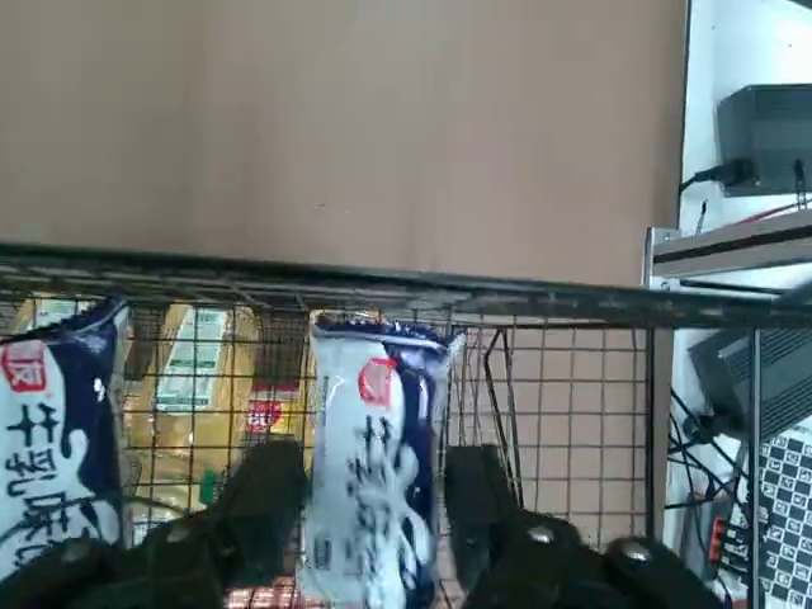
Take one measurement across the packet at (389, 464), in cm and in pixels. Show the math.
Real span ≈ 3.0 cm
Endpoints: (314, 457), (433, 469)
Span in the image = √((433 − 314)² + (469 − 457)²) = 120 px
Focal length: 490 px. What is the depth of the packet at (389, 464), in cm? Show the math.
Depth = focal length × real span / span in the image = 490 × 3.0 / 120 = 12.2 cm
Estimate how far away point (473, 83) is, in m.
0.558
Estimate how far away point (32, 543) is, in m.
0.141
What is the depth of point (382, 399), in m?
0.119
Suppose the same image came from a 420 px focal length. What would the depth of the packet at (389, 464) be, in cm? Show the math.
Depth = focal length × real span / span in the image = 420 × 3.0 / 120 = 10.5 cm
